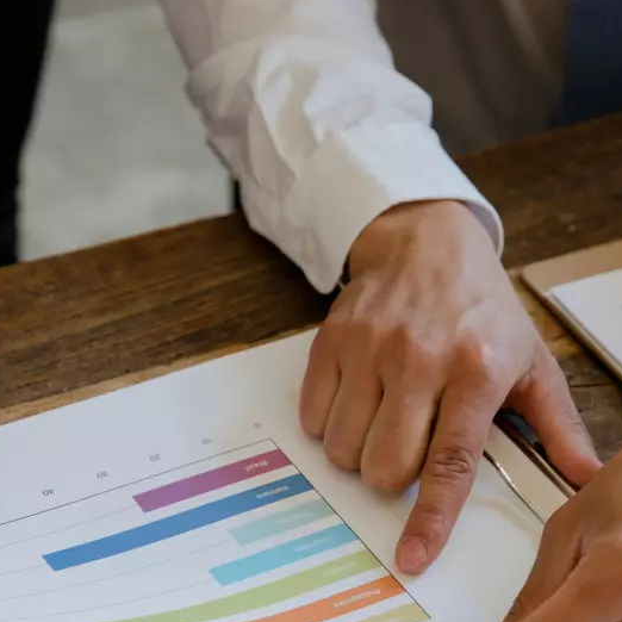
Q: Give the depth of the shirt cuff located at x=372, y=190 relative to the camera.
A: 93.9cm
